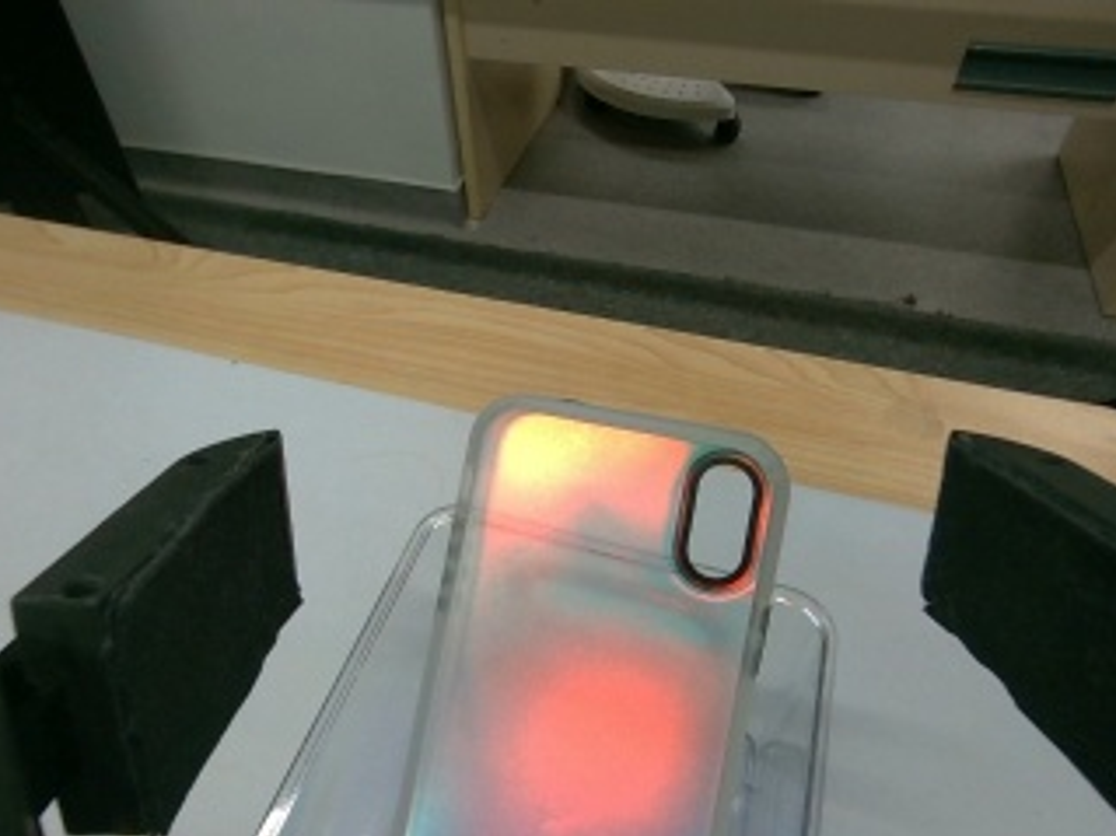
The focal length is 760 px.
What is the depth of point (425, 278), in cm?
139.4
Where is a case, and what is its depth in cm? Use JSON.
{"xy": [337, 799], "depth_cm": 21.2}
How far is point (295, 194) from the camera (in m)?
1.591
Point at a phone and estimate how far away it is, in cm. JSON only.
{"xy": [610, 564], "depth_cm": 17.5}
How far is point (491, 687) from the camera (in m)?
0.175
